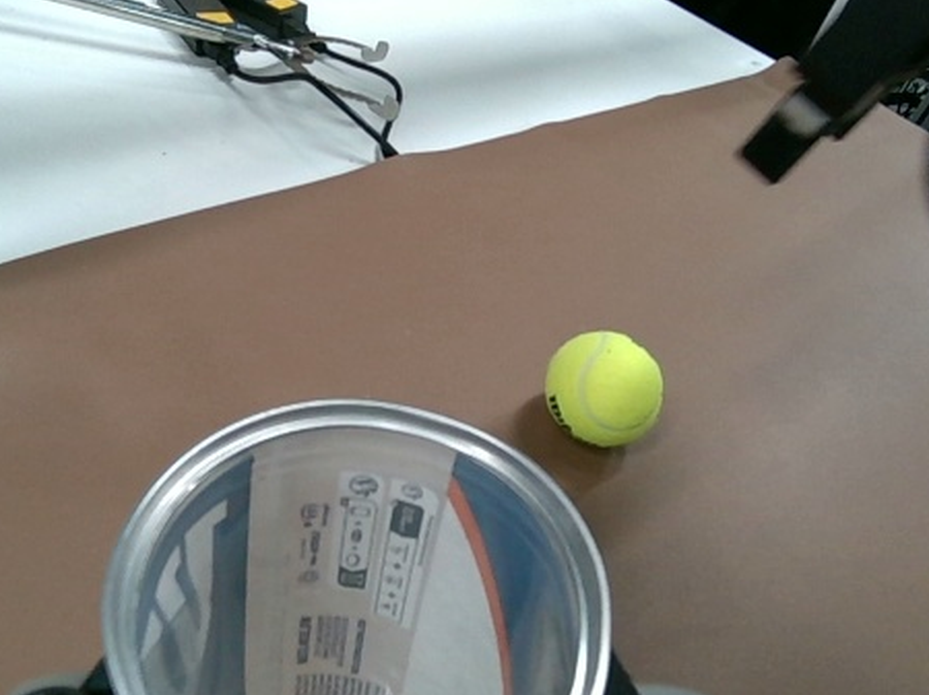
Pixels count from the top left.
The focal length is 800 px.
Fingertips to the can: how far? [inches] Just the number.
0.5

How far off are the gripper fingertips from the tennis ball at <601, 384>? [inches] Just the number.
12.1

